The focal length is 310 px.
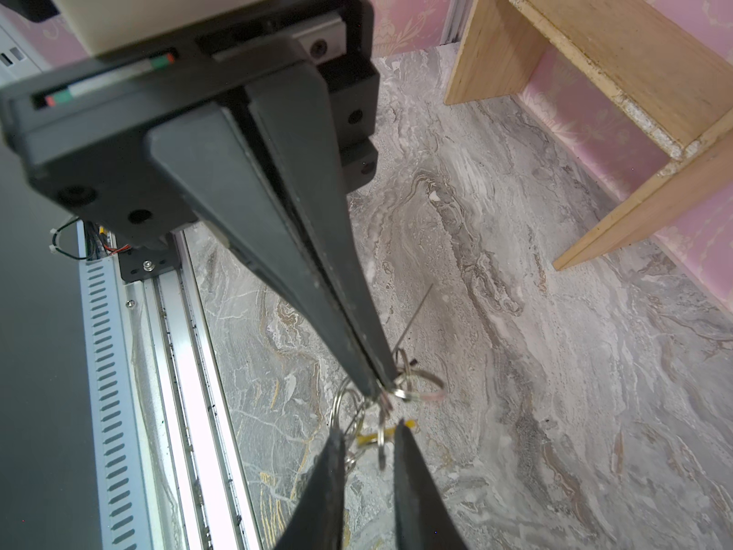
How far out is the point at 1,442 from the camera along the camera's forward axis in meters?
0.326

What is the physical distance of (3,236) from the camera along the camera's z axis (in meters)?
0.424

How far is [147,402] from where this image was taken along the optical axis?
1.159 feet

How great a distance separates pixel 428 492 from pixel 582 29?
0.540 m

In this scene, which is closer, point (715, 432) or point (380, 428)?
point (380, 428)

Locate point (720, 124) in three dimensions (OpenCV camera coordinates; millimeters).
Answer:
(314, -125, 268)

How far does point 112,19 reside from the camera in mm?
72

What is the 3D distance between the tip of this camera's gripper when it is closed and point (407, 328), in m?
0.324

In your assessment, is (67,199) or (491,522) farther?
(491,522)

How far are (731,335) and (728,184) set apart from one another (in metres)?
0.210

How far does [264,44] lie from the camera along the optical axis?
0.259ft

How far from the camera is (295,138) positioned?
0.258ft

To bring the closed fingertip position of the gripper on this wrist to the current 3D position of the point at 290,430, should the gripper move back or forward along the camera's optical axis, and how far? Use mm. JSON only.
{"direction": "forward", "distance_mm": 259}

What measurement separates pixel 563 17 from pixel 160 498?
2.336 ft

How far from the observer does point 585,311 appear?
456 millimetres

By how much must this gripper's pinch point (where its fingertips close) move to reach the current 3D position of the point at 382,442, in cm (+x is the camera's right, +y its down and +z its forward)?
(0.7, 1.2, 2.5)

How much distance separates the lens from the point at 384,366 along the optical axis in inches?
3.26

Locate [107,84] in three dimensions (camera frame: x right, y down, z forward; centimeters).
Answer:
(-6.1, -4.2, 7.3)

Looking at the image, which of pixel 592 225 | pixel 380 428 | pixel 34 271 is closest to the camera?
pixel 380 428

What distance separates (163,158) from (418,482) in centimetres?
8.9

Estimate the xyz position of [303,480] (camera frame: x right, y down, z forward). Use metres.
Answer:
(-0.067, 0.205, 0.335)

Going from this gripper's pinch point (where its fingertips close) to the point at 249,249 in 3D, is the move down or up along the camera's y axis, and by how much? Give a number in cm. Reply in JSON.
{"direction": "up", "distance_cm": 5.4}

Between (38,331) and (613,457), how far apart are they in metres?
0.705

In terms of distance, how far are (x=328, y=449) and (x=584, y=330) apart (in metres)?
0.484

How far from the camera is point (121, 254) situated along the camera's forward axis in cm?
41.9

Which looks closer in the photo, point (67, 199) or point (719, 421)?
point (67, 199)

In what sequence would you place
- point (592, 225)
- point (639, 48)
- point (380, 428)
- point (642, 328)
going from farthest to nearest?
point (592, 225)
point (642, 328)
point (639, 48)
point (380, 428)
